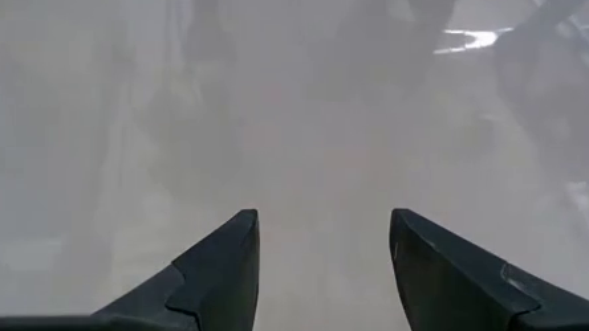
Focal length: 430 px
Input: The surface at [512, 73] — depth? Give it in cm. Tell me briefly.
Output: Somewhere near 25.1 cm.
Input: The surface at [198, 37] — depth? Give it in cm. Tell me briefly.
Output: Somewhere near 24.3 cm.
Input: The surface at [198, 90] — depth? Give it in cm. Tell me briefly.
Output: Somewhere near 21.8 cm.
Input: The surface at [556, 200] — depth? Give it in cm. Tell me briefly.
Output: Somewhere near 19.8 cm.
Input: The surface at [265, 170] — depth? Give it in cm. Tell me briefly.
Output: Somewhere near 19.4 cm.
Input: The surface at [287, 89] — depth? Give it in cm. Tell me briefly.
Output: Somewhere near 22.5 cm.
